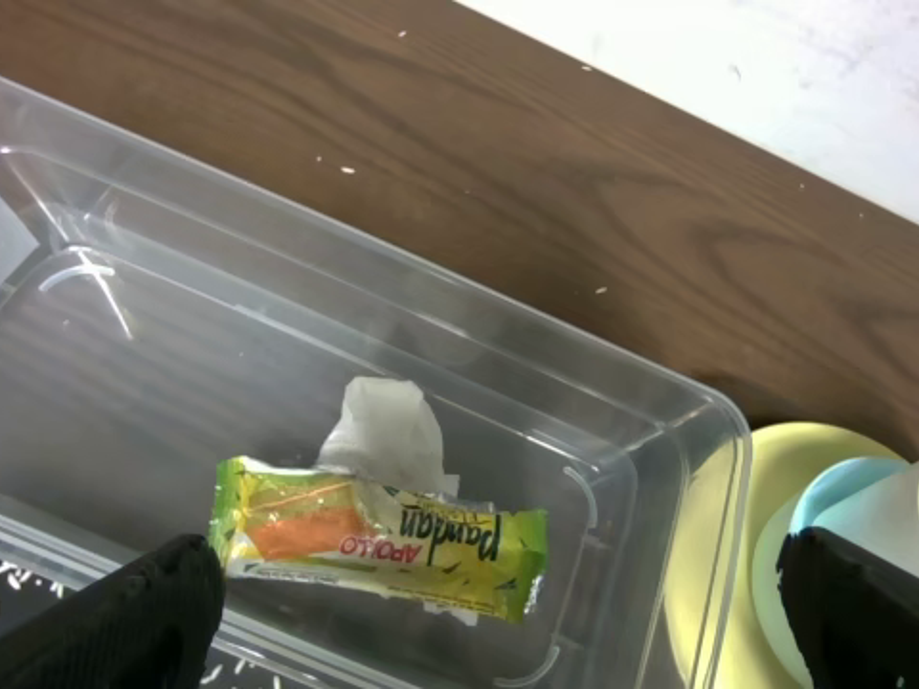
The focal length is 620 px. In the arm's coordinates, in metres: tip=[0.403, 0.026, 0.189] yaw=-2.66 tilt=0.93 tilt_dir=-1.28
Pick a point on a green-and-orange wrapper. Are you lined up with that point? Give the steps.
Green-and-orange wrapper: pixel (320, 527)
Spot straight below the gripper: (384, 614)
Error right in the image ≈ -0.030 m
Error up in the image ≈ 0.029 m
Image right, in the arm's axes = (cos(yaw), sin(yaw)) = (cos(-2.66), sin(-2.66)) = (-0.886, -0.463)
Image up, in the arm's axes = (-sin(yaw), cos(yaw)) = (0.463, -0.886)
Move = error right × image right + error up × image up = -0.030 × (-0.886, -0.463) + 0.029 × (0.463, -0.886) = (0.040, -0.012) m
Target = tip + move = (0.403, 0.026) + (0.040, -0.012) = (0.443, 0.014) m
Distance to move = √(0.040² + (-0.012)²) = 0.042 m
Lined up (within 0.02 m)? 0.042 ≥ 0.02, so no
